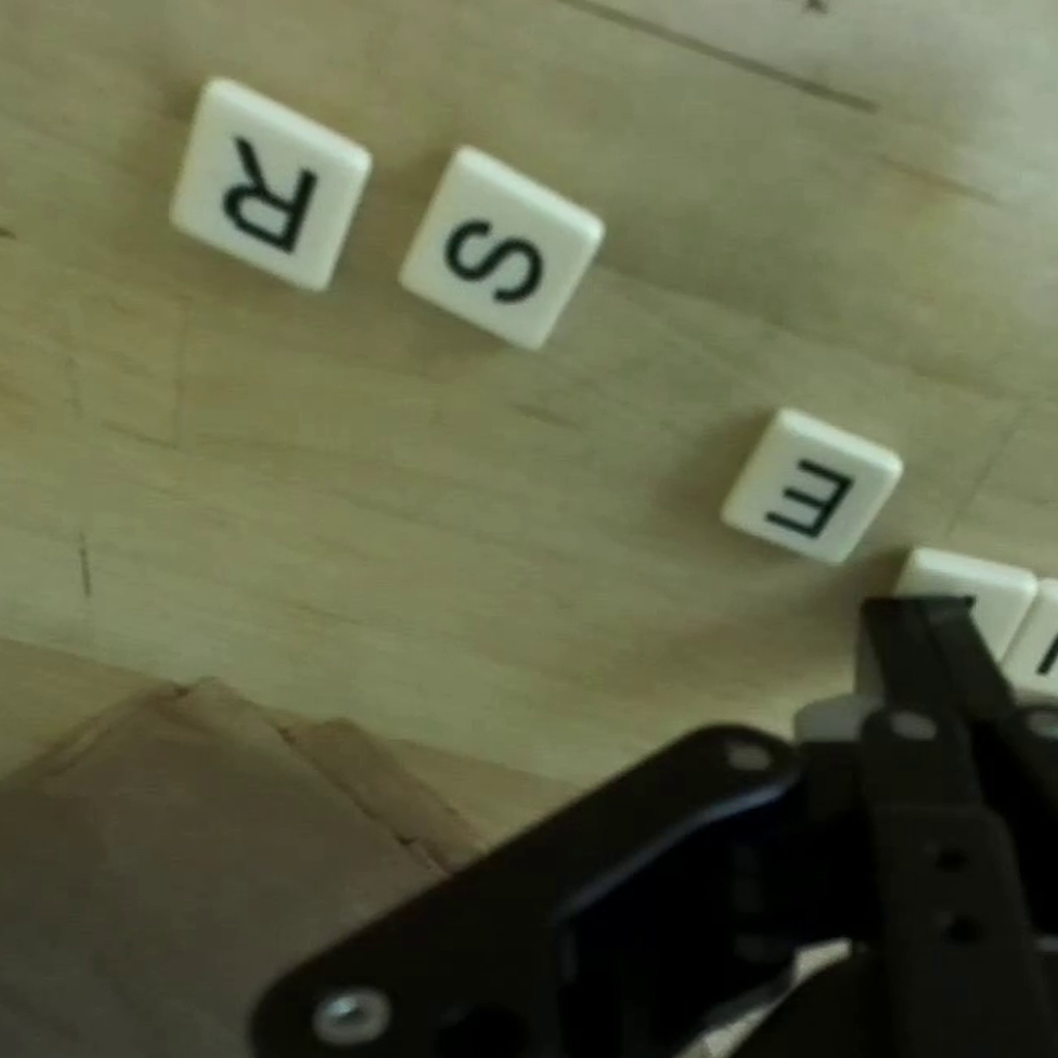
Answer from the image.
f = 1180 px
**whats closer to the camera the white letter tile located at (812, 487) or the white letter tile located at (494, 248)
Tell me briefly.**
The nearer one is the white letter tile located at (494, 248).

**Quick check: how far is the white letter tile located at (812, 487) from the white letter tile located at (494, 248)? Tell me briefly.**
About 5.3 cm.

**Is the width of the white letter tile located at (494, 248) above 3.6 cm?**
no

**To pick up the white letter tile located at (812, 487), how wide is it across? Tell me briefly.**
My estimate is 2.0 cm.

